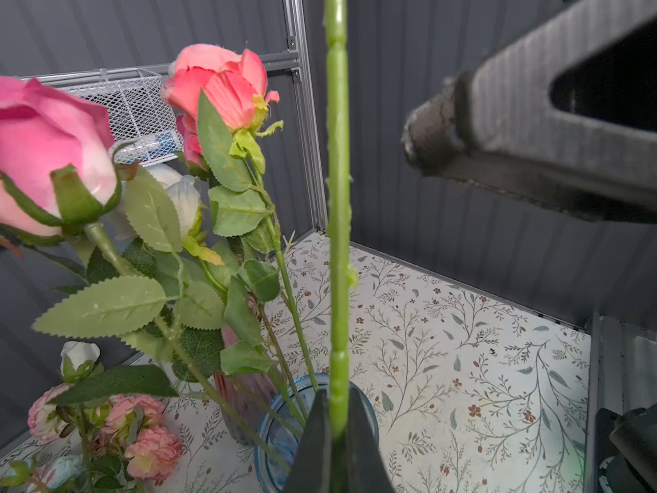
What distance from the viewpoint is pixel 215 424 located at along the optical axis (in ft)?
1.50

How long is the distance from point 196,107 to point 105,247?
108 millimetres

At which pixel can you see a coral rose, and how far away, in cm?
(219, 89), 19.6 cm

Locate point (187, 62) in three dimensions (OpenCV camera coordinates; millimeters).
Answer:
(-96, -118, 192)

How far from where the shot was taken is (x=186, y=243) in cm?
20.5

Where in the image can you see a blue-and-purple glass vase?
(272, 430)

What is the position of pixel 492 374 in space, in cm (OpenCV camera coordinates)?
(28.5, 20.6, 46.9)

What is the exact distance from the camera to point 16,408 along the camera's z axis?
19.25 inches

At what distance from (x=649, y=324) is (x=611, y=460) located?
325 millimetres

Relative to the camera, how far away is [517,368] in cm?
47.2

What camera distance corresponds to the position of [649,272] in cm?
45.7

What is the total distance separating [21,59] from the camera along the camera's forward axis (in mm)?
386

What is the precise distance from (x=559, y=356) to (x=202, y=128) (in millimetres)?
629

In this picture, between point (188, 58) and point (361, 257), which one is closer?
point (188, 58)

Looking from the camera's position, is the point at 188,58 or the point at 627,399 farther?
the point at 627,399

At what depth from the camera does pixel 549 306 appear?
0.59 m

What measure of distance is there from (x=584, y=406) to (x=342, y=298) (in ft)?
1.86

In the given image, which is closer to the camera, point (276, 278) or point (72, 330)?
point (72, 330)

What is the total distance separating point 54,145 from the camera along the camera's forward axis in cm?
12.1
